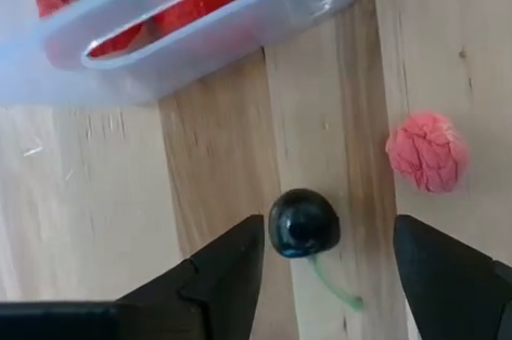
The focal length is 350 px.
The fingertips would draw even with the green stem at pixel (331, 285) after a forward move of 1.7 centimeters.
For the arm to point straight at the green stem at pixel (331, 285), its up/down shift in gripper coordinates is 3.2 centimeters down.
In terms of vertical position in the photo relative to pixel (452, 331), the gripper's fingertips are further up.
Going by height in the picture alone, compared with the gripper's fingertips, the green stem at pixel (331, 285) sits lower.
